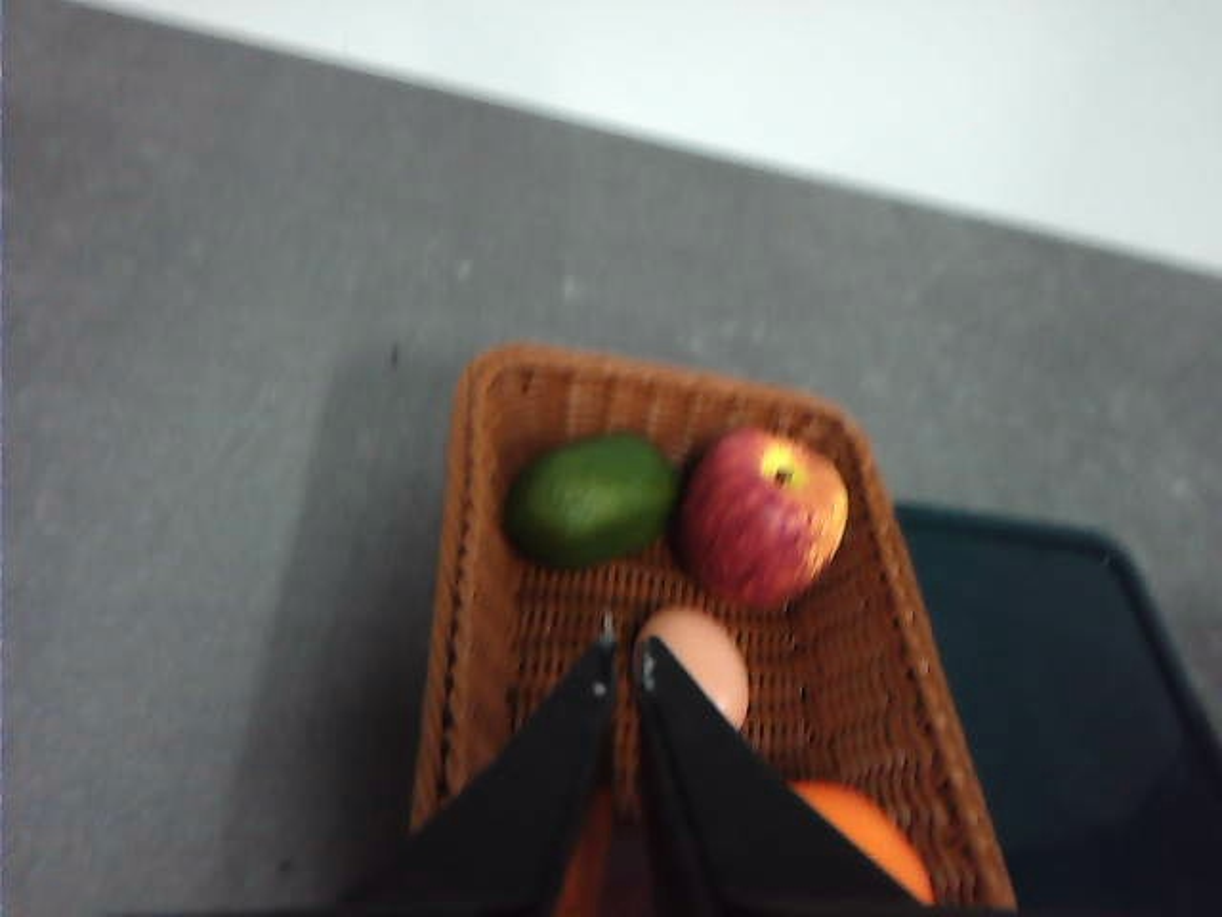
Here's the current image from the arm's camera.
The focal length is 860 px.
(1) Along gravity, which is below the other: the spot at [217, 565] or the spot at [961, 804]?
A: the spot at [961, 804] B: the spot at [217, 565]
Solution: B
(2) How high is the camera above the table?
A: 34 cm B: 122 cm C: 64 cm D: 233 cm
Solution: A
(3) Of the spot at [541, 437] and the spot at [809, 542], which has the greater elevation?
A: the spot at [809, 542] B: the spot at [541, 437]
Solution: A
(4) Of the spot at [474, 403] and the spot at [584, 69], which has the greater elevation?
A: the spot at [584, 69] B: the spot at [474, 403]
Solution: B
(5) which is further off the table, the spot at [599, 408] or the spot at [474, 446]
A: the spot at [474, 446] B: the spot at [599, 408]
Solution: A
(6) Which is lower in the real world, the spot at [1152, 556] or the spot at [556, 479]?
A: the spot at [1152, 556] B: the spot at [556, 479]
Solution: A
